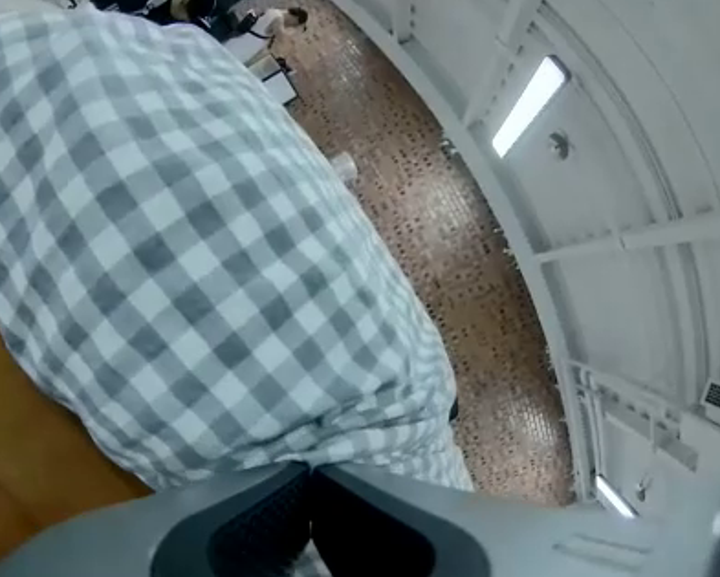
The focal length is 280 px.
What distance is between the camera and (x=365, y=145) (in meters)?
3.074

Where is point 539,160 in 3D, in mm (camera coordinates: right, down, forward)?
(1787, -1284, 2516)

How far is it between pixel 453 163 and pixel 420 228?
851mm

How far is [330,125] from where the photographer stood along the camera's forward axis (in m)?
3.078

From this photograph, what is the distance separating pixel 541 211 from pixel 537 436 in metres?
2.701

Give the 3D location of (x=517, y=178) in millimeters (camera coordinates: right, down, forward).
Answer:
(1787, -1255, 2978)

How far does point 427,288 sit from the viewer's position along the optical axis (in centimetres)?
307.0

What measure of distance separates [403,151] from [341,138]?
71.2 cm

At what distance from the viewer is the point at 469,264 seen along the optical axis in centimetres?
307.1

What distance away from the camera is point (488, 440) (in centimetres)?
306.2

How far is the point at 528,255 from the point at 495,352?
3.797 ft

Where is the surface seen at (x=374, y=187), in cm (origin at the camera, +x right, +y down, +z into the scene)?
(17.8, -111.4, 307.1)

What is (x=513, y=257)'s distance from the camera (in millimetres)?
3073

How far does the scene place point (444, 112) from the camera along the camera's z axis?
3069mm

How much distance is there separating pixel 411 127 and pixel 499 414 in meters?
3.498

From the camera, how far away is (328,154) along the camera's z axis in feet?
10.094

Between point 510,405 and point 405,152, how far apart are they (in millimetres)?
3162

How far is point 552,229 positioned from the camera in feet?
9.264
